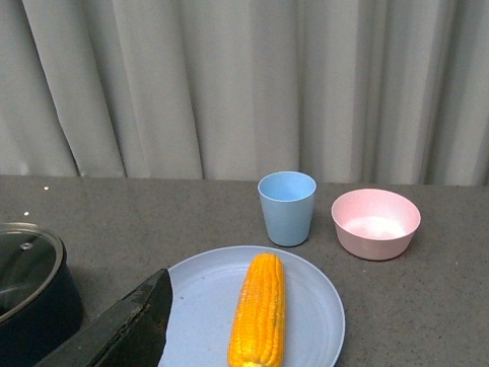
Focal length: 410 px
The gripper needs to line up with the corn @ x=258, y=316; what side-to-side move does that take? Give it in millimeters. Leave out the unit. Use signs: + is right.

-45

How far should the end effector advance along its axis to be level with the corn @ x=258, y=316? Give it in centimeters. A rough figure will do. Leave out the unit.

20

